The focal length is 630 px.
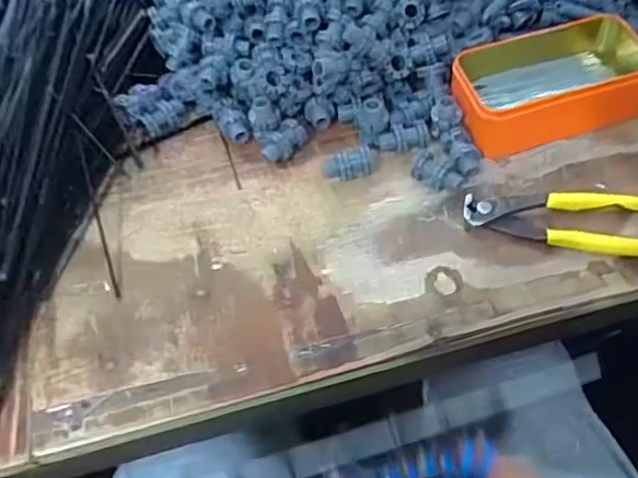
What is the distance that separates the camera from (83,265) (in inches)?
18.12

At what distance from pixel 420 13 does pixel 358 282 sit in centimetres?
23.3

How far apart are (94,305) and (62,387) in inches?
2.32

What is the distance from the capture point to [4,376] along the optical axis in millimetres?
414

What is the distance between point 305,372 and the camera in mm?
398

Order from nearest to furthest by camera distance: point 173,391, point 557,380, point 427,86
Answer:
point 173,391 → point 557,380 → point 427,86

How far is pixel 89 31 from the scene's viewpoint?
1.647ft

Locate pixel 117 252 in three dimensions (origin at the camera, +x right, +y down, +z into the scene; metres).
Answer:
(-0.145, 0.010, 0.464)

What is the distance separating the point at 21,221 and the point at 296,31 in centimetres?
25.0

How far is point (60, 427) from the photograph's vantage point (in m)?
0.397

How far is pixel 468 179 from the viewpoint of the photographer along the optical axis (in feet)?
1.508

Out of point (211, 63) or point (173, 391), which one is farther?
point (211, 63)

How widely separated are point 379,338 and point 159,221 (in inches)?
7.57

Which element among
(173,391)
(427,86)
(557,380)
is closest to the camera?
(173,391)

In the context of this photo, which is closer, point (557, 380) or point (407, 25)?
point (557, 380)

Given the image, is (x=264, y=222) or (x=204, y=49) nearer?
(x=264, y=222)

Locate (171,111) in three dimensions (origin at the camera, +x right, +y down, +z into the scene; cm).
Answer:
(-12.0, -10.4, 52.0)

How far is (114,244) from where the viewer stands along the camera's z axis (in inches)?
18.52

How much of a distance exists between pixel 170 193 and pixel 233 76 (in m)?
0.108

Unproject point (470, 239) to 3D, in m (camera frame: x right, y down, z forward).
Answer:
(0.108, 0.000, 0.440)

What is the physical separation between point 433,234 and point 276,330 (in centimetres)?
13.2

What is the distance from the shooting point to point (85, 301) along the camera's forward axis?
1.456ft

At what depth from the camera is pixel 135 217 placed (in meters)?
0.483
